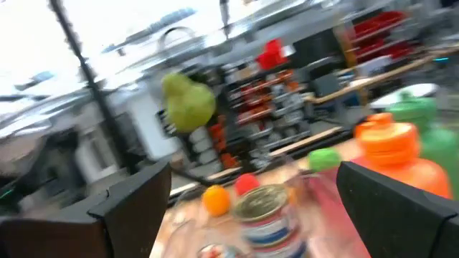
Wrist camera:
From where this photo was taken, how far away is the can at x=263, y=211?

299 millimeters

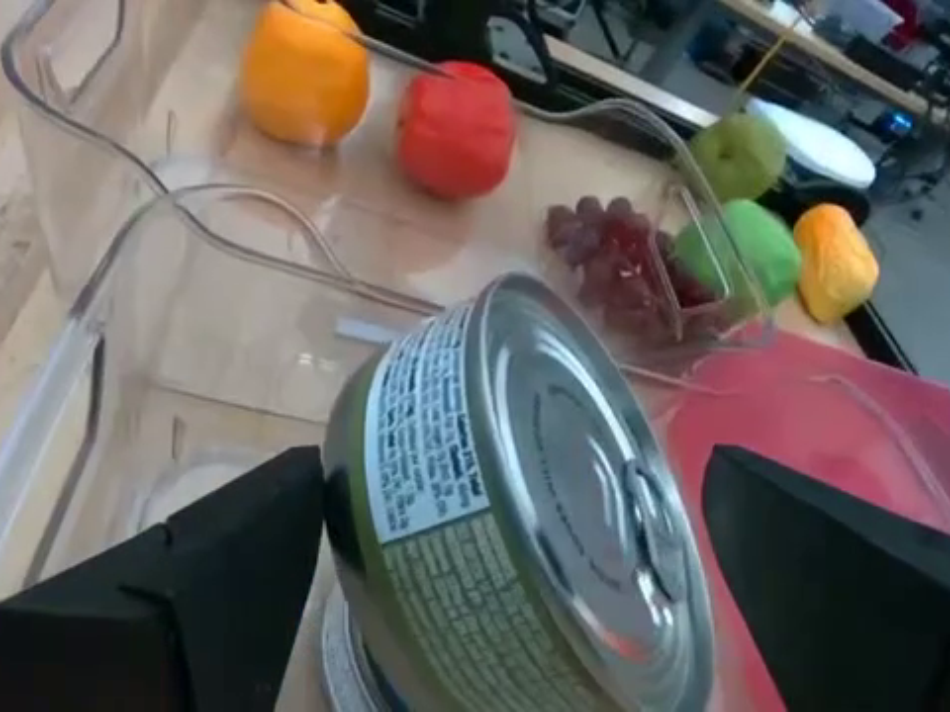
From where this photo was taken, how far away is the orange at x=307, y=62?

324 millimeters

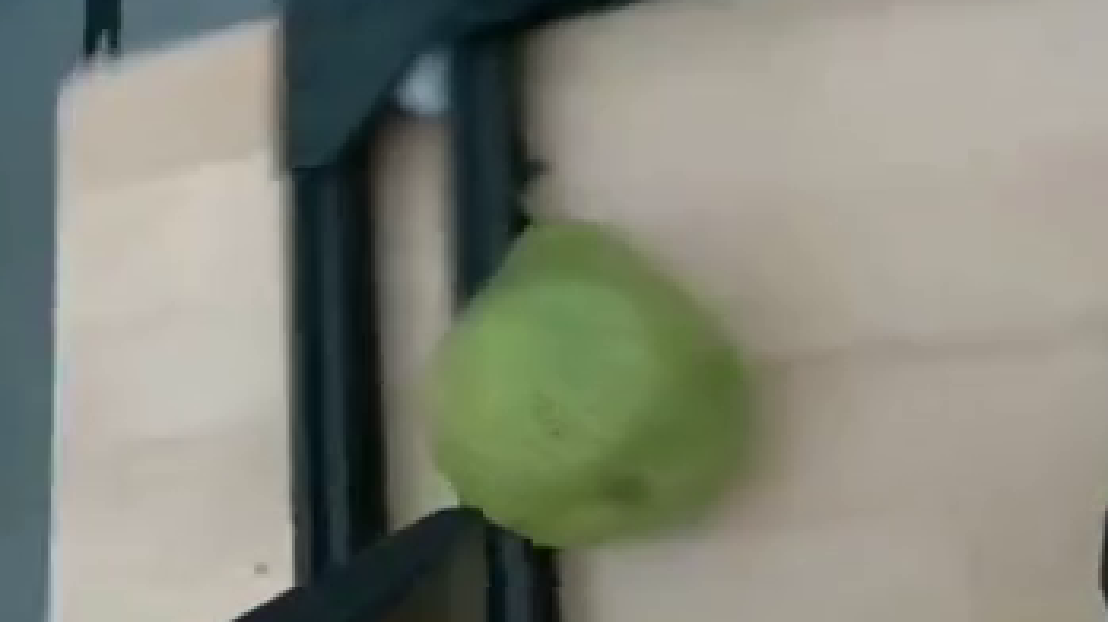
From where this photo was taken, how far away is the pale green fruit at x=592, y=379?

229 millimeters

